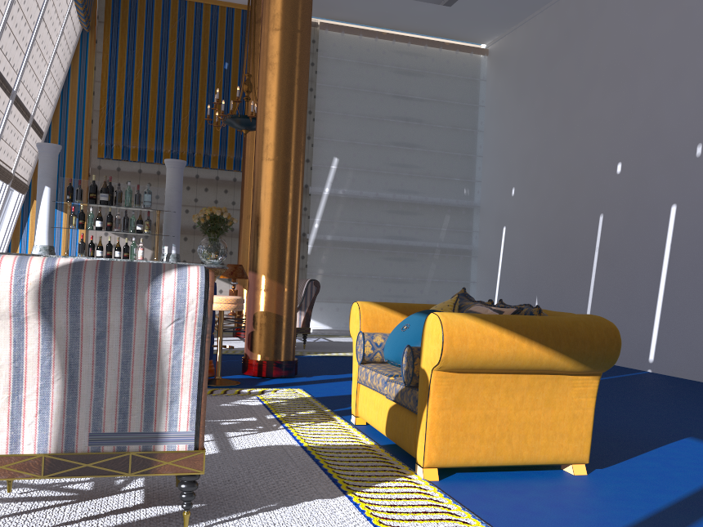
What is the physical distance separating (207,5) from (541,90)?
6.03 m

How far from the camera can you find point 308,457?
12.7 feet

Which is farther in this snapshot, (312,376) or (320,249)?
(320,249)

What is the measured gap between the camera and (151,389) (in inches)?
101

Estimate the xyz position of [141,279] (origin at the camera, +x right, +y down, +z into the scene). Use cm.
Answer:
(-71, 6, 247)

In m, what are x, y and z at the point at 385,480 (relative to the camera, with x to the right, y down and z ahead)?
(0.16, 1.05, 3.46)

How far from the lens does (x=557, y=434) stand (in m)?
3.70

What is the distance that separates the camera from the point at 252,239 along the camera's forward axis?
7.13 metres

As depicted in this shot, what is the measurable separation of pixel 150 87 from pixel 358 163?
154 inches

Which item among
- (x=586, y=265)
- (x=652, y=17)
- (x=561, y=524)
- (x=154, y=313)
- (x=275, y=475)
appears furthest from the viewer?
(x=586, y=265)

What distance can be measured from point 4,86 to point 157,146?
12.7 ft

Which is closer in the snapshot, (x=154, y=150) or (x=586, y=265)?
(x=586, y=265)

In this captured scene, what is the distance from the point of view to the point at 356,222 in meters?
13.7

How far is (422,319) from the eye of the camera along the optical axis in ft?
14.0

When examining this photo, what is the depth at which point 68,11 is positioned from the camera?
1108 cm

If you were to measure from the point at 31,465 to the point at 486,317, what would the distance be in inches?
81.6

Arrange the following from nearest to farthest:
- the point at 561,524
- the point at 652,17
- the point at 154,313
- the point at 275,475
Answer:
the point at 154,313 → the point at 561,524 → the point at 275,475 → the point at 652,17

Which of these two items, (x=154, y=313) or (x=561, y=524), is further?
(x=561, y=524)

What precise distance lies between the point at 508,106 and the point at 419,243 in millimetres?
3042

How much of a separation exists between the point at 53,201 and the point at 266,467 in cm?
474

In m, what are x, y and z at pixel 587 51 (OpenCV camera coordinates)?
(3.62, -3.26, 11.06)

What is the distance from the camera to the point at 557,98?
11.8 m

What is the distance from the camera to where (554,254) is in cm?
1161
